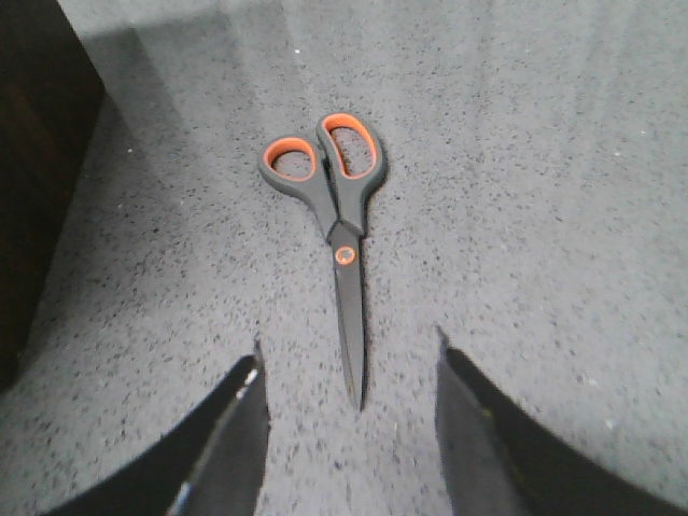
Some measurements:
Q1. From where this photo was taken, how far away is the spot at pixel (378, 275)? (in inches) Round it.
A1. ~11 inches

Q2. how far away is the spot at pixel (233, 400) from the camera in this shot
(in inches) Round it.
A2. ~4 inches

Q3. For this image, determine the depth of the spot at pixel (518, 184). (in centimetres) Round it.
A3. ~31 centimetres

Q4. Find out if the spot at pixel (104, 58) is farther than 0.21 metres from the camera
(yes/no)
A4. Yes

